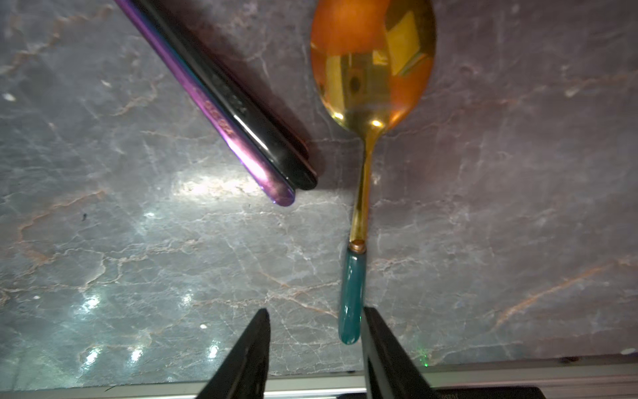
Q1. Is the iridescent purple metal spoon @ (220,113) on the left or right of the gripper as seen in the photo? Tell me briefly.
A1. Hmm, left.

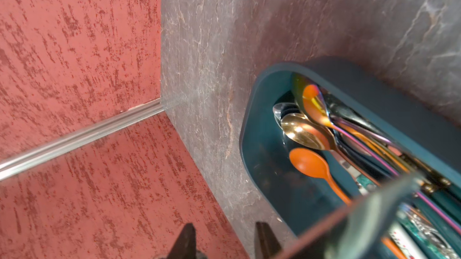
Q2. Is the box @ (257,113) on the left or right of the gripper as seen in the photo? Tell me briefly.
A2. Hmm, right.

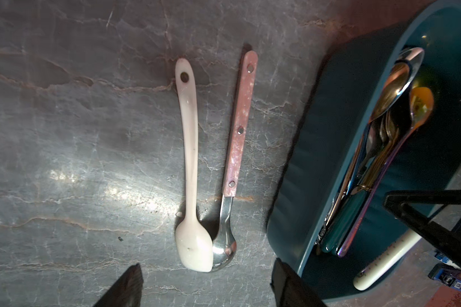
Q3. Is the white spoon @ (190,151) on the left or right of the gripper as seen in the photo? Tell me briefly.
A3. Hmm, left.

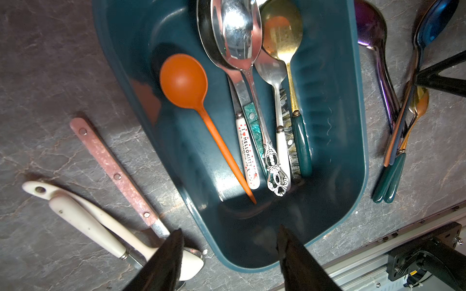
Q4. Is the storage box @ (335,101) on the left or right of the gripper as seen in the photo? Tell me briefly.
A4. Hmm, right.

